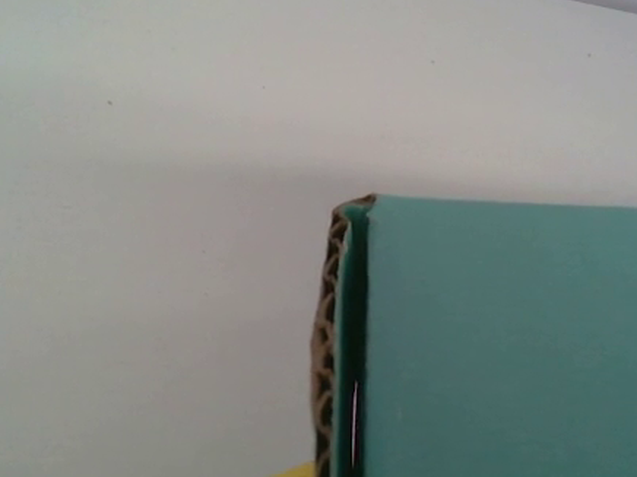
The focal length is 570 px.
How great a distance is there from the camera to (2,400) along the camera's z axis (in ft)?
0.648

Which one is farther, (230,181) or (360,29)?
(360,29)

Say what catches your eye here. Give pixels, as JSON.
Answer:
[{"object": "paper box", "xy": [590, 422]}]

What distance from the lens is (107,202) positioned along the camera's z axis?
9.96 inches

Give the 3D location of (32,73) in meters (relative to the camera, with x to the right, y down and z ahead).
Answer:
(-0.136, -0.078, 0.286)

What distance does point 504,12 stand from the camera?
419mm

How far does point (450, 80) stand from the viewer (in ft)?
1.171

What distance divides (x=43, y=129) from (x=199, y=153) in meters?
0.069

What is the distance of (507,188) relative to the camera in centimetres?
31.3

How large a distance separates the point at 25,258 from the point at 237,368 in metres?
0.093

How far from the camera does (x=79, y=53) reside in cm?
30.1

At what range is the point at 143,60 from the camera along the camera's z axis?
1.010 feet

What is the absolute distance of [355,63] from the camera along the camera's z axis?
1.135 feet

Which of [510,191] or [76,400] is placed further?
[510,191]

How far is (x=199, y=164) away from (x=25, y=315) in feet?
0.334

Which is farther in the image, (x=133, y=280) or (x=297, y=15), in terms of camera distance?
(x=297, y=15)

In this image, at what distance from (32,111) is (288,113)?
0.121 m

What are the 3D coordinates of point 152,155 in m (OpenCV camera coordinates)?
(-0.076, -0.038, 0.273)
